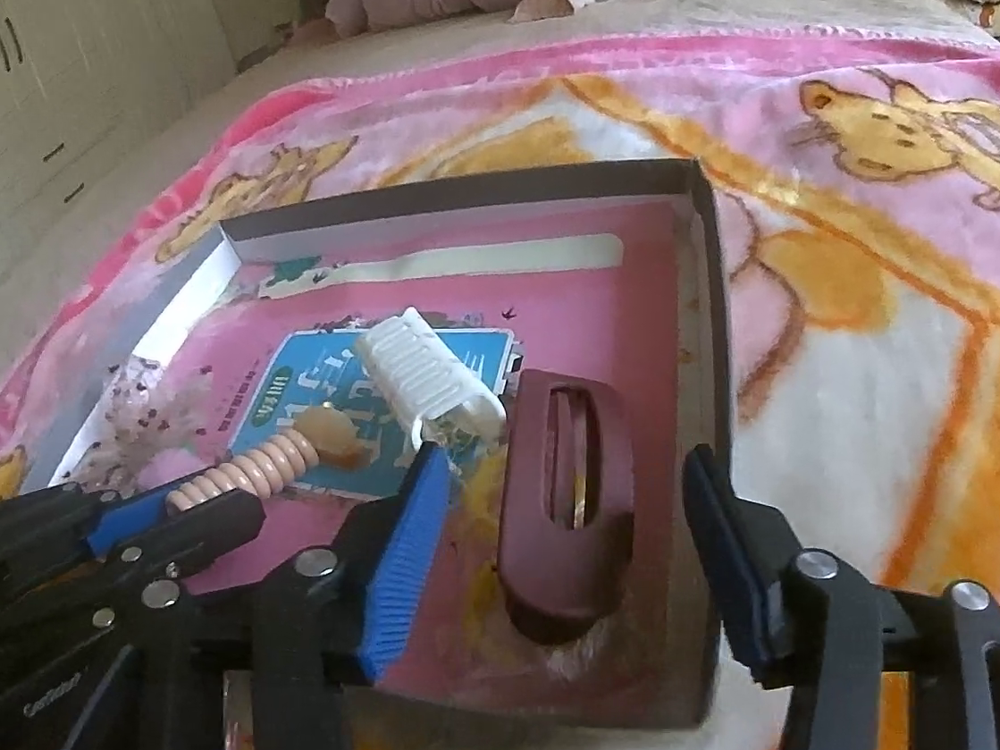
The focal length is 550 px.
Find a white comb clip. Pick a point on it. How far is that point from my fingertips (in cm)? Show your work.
Where the fingertips would meet: at (569, 471), depth ≈ 12.9 cm
White comb clip: at (414, 368), depth ≈ 16.5 cm
Ahead = object depth - fingertip depth = 16.5 - 12.9 = 3.6 cm
Right of the fingertips ≈ -4.8 cm
Down from the fingertips ≈ -2.2 cm
Total distance = sqrt(ahead^2 + right^2 + down^2) = sqrt(3.6^2 + (-4.8)^2 + (-2.2)^2) = 6.4 cm
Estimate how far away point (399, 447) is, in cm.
19.1
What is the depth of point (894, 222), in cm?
23.6
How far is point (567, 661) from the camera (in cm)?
12.4
